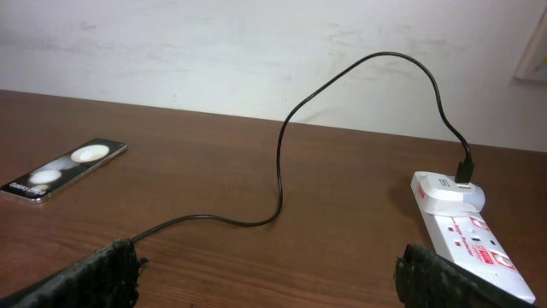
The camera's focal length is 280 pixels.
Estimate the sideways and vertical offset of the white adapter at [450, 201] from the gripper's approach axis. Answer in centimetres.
Move the gripper 21.0 centimetres right and 11.5 centimetres down.
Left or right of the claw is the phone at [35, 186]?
Pretty sure it's left.
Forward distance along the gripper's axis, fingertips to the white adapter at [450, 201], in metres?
It's 0.200 metres.
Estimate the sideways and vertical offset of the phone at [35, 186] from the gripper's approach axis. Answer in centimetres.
To center the phone at [35, 186] on the tool axis, the gripper moves 32.6 centimetres left and 12.8 centimetres down.
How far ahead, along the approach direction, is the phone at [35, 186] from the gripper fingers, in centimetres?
Close to 25.0 centimetres.
